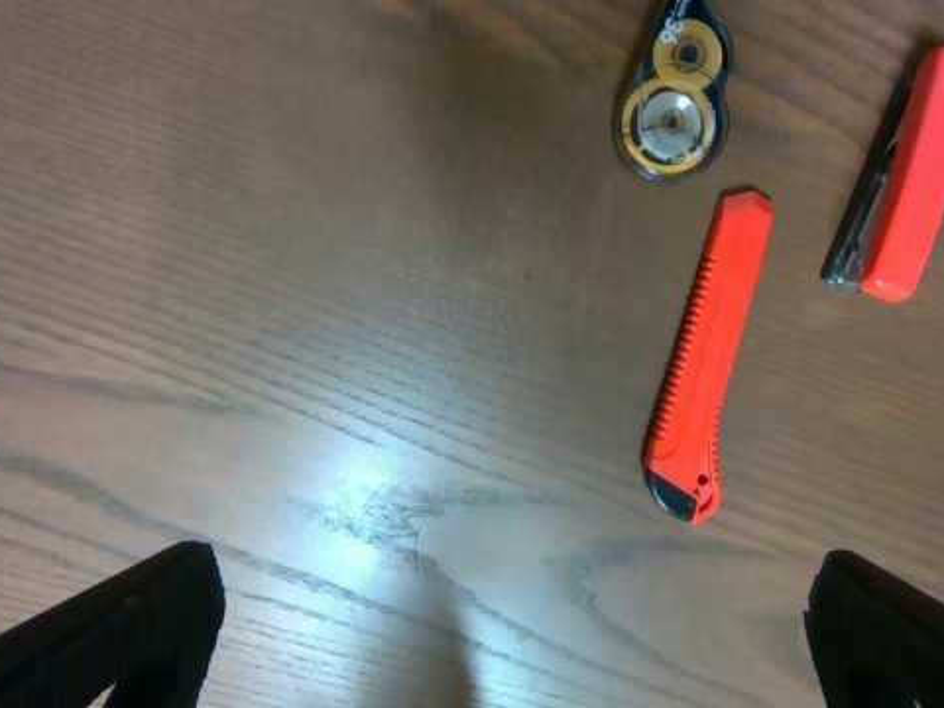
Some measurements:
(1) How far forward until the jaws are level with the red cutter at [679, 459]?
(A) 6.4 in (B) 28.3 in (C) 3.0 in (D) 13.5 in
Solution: A
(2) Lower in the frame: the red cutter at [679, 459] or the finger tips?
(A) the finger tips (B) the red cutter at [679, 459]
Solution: A
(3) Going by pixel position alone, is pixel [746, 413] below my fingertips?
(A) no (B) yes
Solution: A
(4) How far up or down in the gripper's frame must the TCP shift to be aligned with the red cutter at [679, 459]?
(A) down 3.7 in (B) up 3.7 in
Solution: A
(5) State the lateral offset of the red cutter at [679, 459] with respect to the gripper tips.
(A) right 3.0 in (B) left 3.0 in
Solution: A
